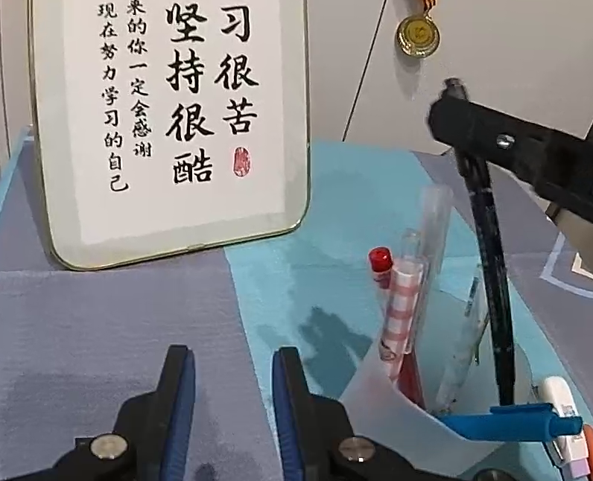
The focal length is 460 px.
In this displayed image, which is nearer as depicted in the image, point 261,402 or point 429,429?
point 429,429

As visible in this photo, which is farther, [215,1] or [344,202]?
[344,202]

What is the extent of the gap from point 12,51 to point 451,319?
602mm

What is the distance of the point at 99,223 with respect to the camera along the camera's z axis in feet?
0.87

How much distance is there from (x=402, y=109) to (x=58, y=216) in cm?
57.4

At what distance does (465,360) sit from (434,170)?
35.7cm

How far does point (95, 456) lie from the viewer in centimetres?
7.0

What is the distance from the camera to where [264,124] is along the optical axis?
1.027 ft

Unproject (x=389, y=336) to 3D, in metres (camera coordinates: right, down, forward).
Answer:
(0.034, 0.034, 0.160)

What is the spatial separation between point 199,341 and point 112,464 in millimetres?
190

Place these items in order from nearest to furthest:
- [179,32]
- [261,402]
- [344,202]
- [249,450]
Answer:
[249,450] < [261,402] < [179,32] < [344,202]

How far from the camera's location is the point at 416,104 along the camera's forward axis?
0.69 m

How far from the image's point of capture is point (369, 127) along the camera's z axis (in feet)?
2.30

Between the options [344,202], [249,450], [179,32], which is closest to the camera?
[249,450]

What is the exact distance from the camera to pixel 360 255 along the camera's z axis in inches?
13.97

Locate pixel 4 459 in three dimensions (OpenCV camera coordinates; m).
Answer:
(-0.136, 0.105, 0.166)

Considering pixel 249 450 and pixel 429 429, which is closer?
pixel 429 429

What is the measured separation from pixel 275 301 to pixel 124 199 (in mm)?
117

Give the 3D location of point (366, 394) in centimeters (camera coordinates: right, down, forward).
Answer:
(2.8, 5.9, 16.9)

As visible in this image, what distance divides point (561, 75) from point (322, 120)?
46.7 centimetres

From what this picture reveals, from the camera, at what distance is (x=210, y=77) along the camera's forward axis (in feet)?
0.92

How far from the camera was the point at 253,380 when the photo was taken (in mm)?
247

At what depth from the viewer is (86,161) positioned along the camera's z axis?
251 mm
